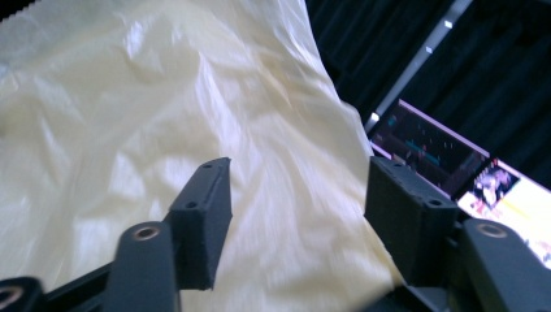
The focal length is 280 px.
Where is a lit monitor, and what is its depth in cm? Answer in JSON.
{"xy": [455, 169], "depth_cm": 171.0}
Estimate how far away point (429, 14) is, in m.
1.91
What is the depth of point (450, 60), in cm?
184.8
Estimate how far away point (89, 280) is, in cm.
6.1
